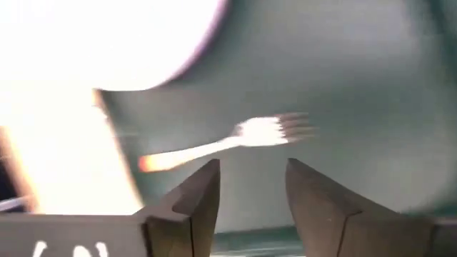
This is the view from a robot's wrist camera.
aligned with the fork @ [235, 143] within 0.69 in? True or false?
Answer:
false
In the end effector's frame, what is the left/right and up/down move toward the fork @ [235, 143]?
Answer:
left: 0.004 m, then down: 0.038 m
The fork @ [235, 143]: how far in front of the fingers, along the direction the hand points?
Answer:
0.115 m
